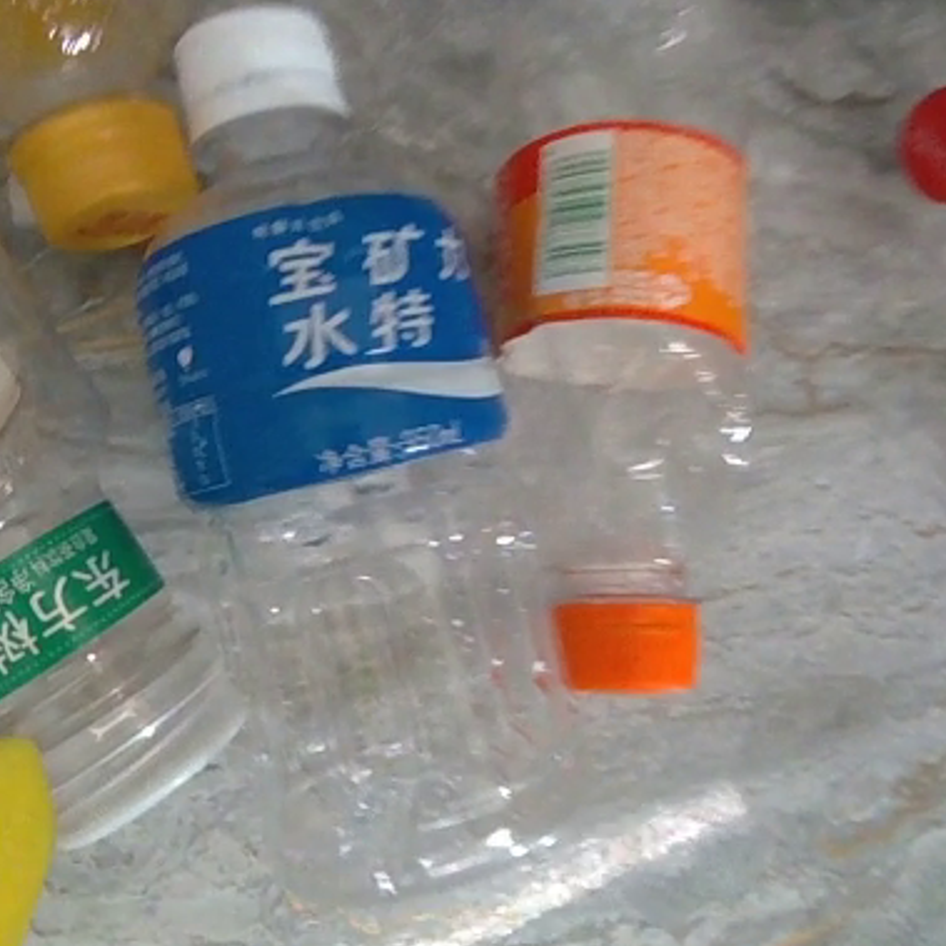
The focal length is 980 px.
Between saying the orange cap at pixel (627, 647) is on the photo's right and saying it is on the photo's left, which is the mistake, the first or the second?
Answer: The second.
If the green-label bottle at pixel (33, 600) is going to bump into the white cap at pixel (260, 68) by moving sideways, it has to move which way in the picture, left or right?
Answer: Right.
If the robot must leave behind whichever item appears nearer the top of the photo, which of the orange cap at pixel (627, 647) or the white cap at pixel (260, 68) does it take?
Answer: The orange cap.
Scanning the photo from the right edge inward, does the orange cap at pixel (627, 647) show up earlier than the white cap at pixel (260, 68)?
Answer: Yes.
